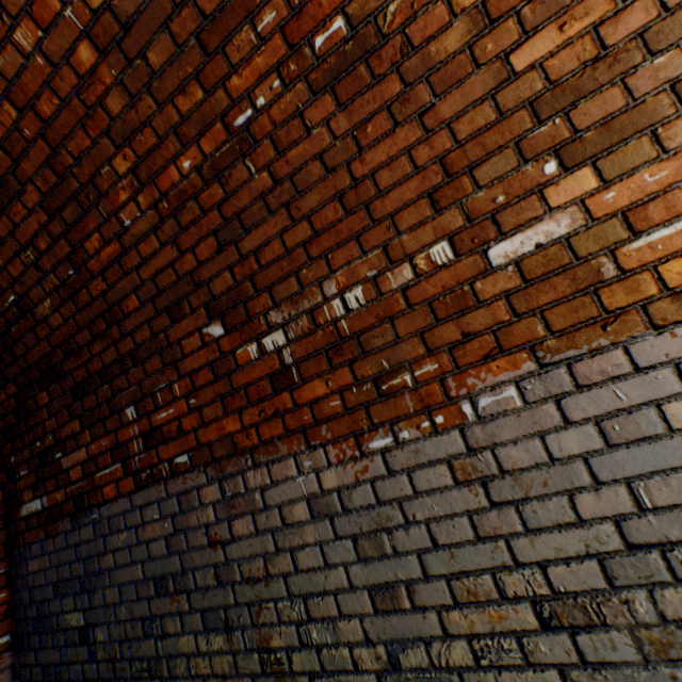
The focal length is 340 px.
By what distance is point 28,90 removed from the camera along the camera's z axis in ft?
5.16

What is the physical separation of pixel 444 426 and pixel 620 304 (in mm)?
660

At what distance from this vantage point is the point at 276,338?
156 cm

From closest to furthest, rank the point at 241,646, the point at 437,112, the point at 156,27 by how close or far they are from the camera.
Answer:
the point at 437,112 → the point at 156,27 → the point at 241,646

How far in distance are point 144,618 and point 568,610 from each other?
2.04 meters

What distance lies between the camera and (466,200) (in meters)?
1.22

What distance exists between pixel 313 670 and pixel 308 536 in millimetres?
512

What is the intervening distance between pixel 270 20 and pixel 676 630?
93.1 inches

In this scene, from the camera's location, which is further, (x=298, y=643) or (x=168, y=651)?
(x=168, y=651)

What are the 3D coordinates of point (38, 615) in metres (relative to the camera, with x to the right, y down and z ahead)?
(-2.01, 1.83, 2.27)

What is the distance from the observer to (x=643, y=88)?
1.01 m

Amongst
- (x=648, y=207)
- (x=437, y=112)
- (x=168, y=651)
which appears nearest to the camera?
(x=648, y=207)

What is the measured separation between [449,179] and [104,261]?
72.1 inches

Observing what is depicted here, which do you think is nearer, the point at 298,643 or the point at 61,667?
the point at 298,643

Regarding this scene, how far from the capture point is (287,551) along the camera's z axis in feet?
4.84

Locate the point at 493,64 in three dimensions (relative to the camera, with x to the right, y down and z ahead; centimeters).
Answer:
(52, -94, 116)

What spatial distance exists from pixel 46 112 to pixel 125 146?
0.40 metres

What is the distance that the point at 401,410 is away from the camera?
4.27 ft

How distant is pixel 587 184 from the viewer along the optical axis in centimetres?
107

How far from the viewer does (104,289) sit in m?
1.95

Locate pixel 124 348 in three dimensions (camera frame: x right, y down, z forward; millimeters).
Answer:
(-1256, 46, 1975)

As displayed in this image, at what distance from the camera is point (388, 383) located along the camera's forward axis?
1327 millimetres

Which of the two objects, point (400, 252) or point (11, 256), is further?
point (11, 256)
